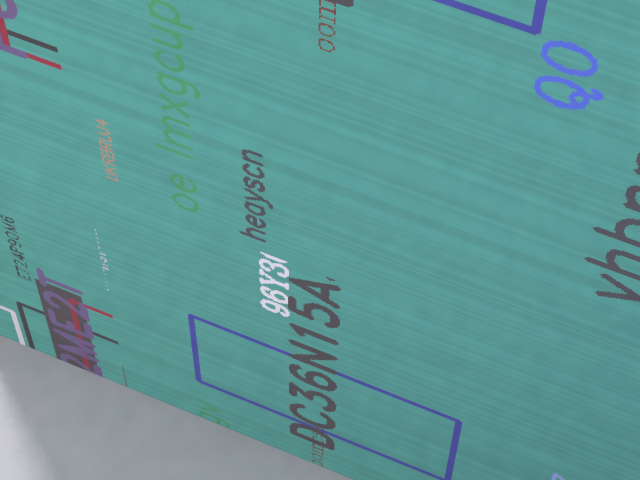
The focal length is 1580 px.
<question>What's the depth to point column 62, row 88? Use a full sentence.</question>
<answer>From the lens, point column 62, row 88 is about 34.7 centimetres away.</answer>
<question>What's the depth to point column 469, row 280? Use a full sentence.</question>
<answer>The distance between the lens and point column 469, row 280 is 34.0 centimetres.</answer>
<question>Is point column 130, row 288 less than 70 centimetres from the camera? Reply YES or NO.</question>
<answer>YES.</answer>
